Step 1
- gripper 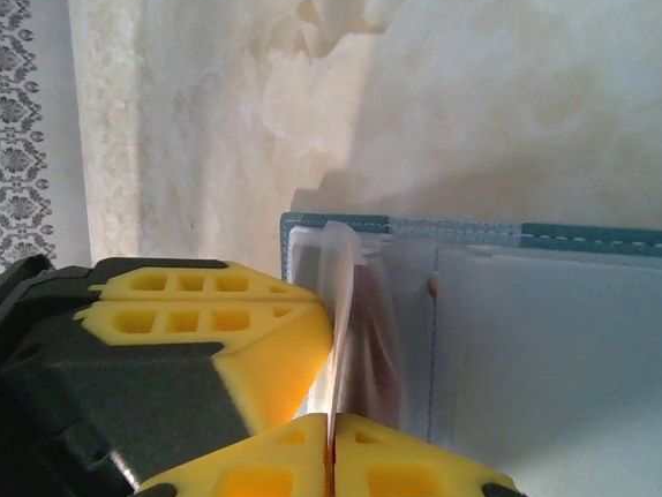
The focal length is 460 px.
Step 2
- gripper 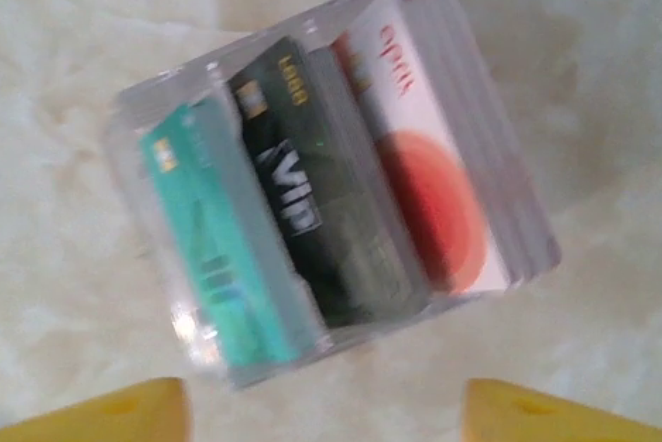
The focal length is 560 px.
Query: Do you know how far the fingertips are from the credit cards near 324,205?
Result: about 3.5 in
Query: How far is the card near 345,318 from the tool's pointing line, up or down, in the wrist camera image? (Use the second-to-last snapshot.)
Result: 0.2 in up
